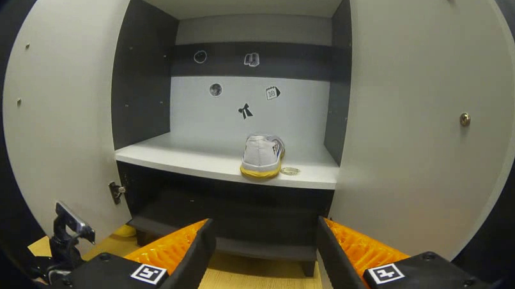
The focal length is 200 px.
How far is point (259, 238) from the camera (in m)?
0.41
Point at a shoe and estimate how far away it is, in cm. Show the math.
Pixel: (264, 152)
Edges: (245, 152), (281, 160)
Apparent size = √((281 - 245)² + (160 - 152)²) = 37 px
Actual size ≈ 6.2 cm
Depth = focal length · actual size / apparent size = 200 · 6.2 / 37 = 33.5 cm
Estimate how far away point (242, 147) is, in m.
0.52
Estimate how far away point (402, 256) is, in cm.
7.2
